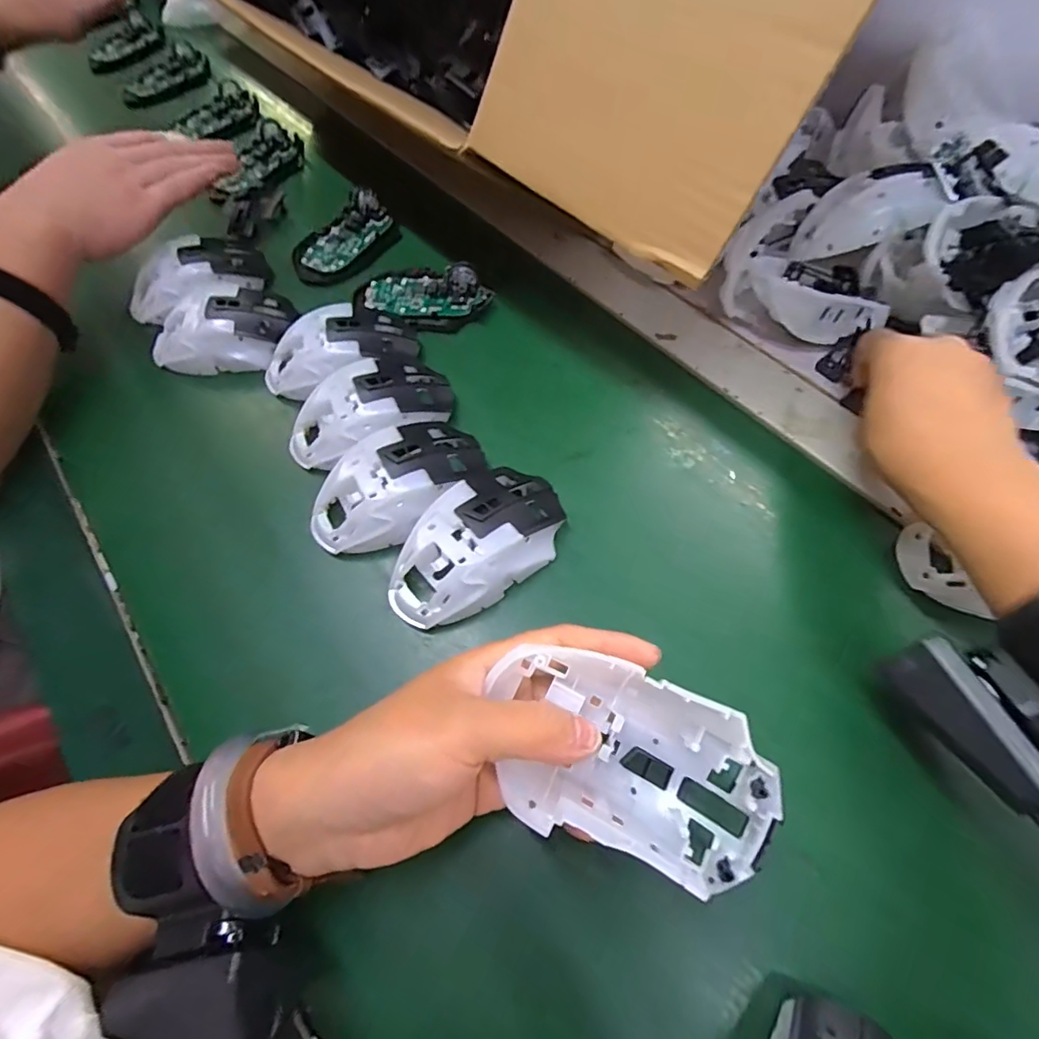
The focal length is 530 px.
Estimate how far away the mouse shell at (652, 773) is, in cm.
20.4
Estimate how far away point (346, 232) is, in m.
0.446
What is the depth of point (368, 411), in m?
0.342
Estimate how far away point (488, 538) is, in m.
0.288
